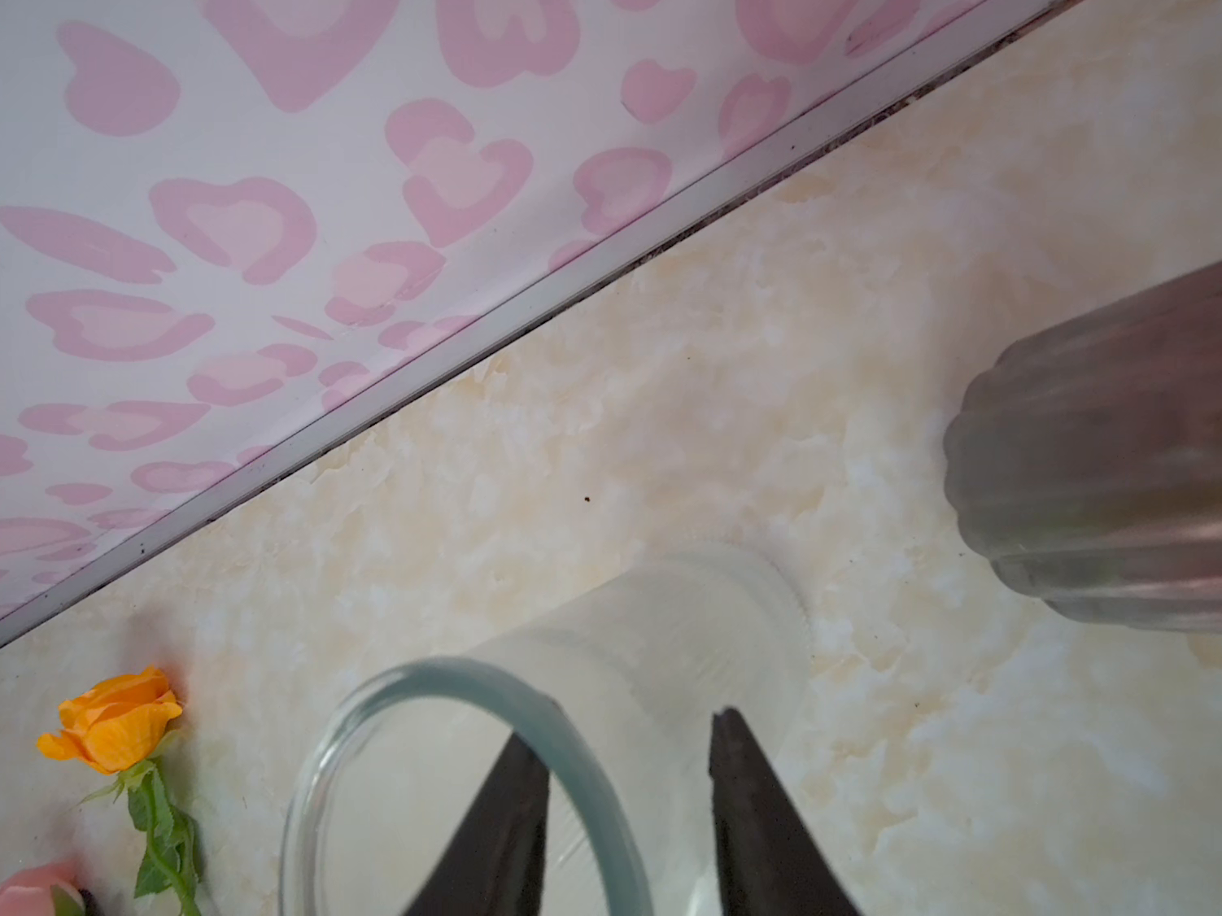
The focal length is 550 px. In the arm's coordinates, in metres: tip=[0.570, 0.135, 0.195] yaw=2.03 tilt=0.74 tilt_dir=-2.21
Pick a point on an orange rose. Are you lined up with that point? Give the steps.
Orange rose: pixel (118, 717)
Where the gripper would land if lowered vertically: (619, 742)
Gap right in the picture ≈ -0.401 m
Gap up in the picture ≈ -0.073 m (measured parallel to the ground, though from here the point appears above the landing spot)
Picture right, in the arm's axes = (cos(yaw), sin(yaw)) = (cos(2.03), sin(2.03)) = (-0.443, 0.896)
Picture up, in the arm's axes = (-sin(yaw), cos(yaw)) = (-0.896, -0.443)
Move = gap right · picture right + gap up · picture up = -0.401 · (-0.443, 0.896) + (-0.073) · (-0.896, -0.443) = (0.243, -0.327) m
Target = tip + move = (0.570, 0.135) + (0.243, -0.327) = (0.813, -0.192) m
Distance to move = √(0.243² + (-0.327)²) = 0.407 m
Lined up (within 0.02 m)? 0.407 ≥ 0.02, so no
